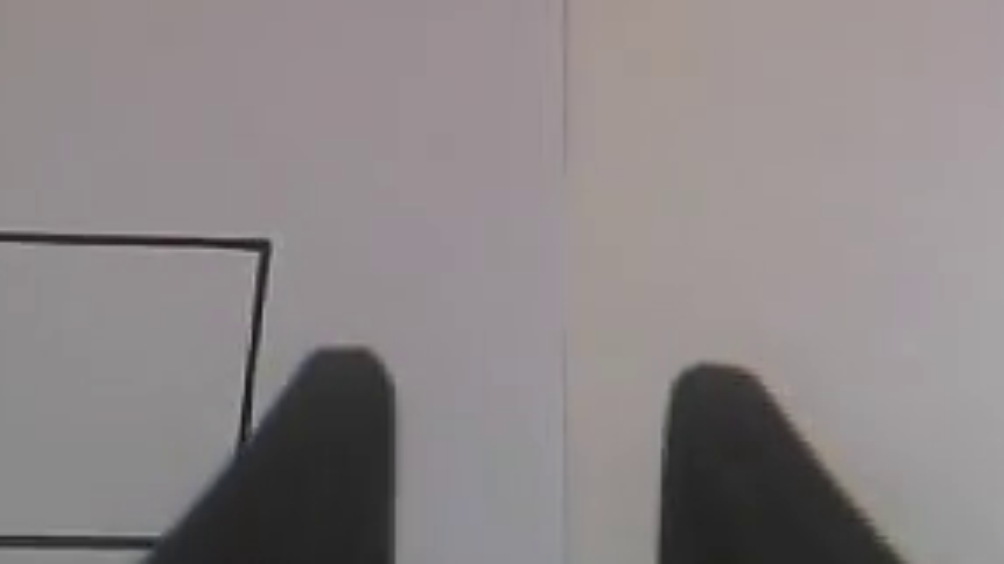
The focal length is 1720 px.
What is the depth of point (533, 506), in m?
0.429
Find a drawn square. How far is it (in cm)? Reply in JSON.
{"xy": [85, 387], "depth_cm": 44.6}
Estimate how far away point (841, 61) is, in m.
0.516
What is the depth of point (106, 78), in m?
0.506
